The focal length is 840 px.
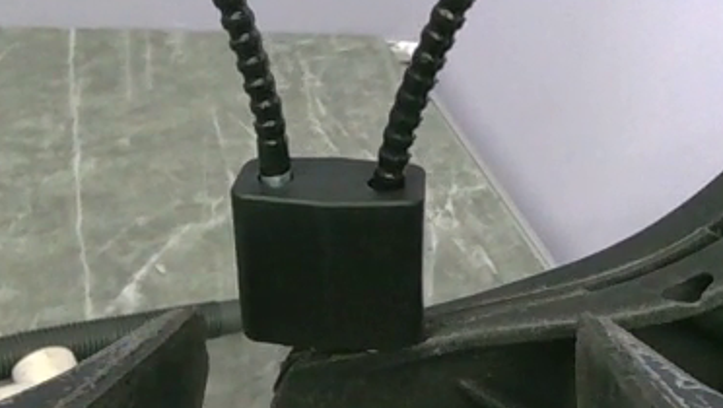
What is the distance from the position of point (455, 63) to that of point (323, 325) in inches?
30.72

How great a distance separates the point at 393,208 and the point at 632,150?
0.64m

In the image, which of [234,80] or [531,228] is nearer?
[234,80]

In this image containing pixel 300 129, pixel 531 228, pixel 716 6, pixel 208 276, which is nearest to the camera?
pixel 208 276

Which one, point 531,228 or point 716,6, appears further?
point 531,228

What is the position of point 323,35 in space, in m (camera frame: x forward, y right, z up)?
(0.865, -0.036, 0.170)

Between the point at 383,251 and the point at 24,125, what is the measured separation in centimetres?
54.9

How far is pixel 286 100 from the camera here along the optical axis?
0.77m

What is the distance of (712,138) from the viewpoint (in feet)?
2.19

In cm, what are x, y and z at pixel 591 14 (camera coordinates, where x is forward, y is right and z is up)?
(75.4, 21.0, 17.2)

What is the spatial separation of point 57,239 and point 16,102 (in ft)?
0.44

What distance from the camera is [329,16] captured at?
0.86 meters

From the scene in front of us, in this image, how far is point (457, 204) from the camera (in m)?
0.77

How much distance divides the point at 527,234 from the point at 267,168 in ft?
2.16

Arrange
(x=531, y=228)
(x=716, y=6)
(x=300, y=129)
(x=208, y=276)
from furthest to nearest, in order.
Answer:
(x=531, y=228) → (x=300, y=129) → (x=716, y=6) → (x=208, y=276)

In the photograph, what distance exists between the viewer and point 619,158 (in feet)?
2.44

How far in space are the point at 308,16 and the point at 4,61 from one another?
0.29m

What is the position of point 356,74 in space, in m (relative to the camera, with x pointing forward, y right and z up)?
(0.841, -0.003, 0.128)

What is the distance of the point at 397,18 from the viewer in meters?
0.91

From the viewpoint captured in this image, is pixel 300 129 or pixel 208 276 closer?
pixel 208 276

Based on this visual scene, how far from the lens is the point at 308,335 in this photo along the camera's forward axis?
156 mm

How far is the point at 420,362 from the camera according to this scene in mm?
159

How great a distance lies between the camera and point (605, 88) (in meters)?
0.75
